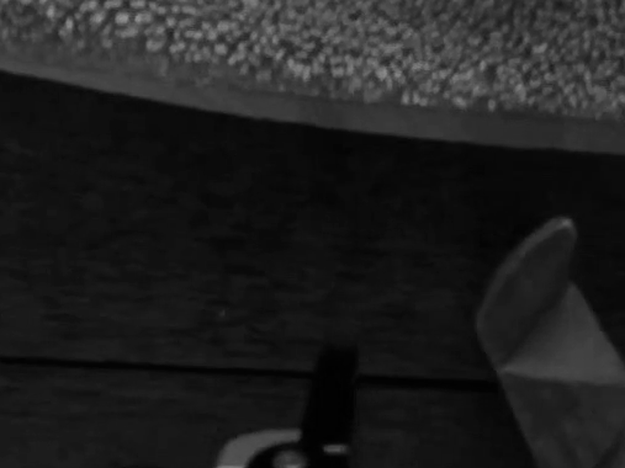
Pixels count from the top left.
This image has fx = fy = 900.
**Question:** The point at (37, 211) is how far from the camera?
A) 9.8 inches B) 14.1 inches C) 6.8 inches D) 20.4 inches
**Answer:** C

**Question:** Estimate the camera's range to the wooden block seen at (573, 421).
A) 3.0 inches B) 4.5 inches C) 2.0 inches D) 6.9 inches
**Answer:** D

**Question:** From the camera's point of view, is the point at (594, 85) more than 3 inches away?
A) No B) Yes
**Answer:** B

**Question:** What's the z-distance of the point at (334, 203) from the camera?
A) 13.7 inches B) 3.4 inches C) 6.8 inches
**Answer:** C

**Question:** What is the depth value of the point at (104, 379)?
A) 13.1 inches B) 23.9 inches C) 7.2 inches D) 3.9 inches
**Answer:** C

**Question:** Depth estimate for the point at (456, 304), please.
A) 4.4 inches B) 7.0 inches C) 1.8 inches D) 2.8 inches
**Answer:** B

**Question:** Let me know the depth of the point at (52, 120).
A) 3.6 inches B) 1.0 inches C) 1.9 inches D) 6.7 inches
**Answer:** D

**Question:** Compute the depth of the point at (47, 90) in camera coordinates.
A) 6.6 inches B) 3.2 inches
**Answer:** A

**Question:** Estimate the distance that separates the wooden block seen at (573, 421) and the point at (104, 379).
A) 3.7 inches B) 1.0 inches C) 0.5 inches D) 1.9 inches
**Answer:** A

